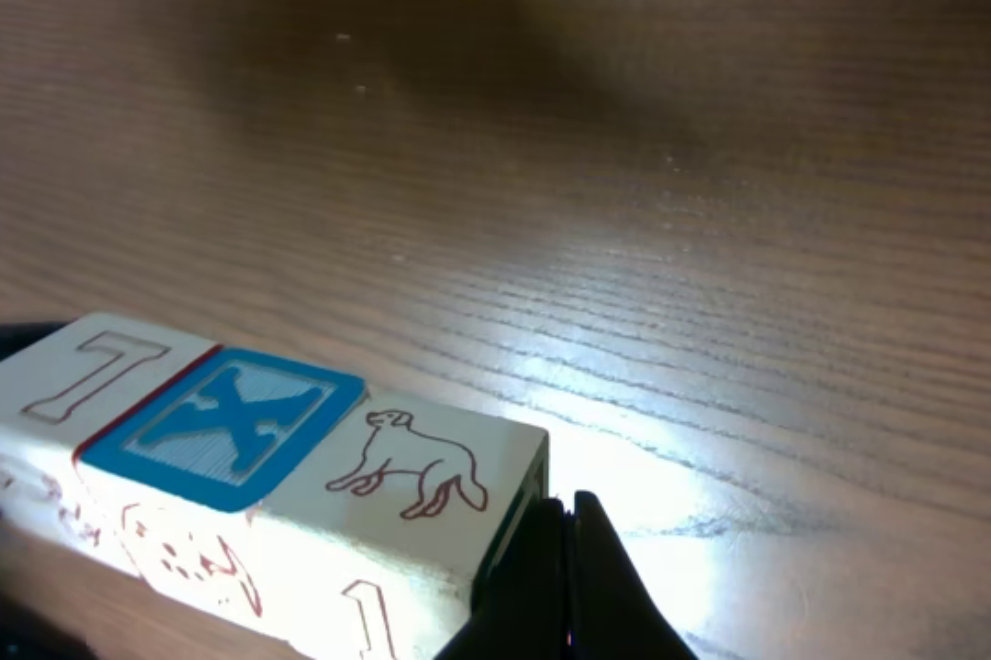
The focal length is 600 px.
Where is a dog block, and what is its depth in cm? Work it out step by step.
Location: (72, 384)
Edge pixels: (30, 533), (110, 316)
Size in pixels = √((110 - 30)² + (533 - 316)²) = 231 px
Real size ≈ 4.1 cm
Depth = focal length × real size / size in pixels = 600 × 4.1 / 231 = 10.6 cm
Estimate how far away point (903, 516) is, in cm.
17.8
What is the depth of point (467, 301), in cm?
20.7
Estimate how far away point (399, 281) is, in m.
0.213
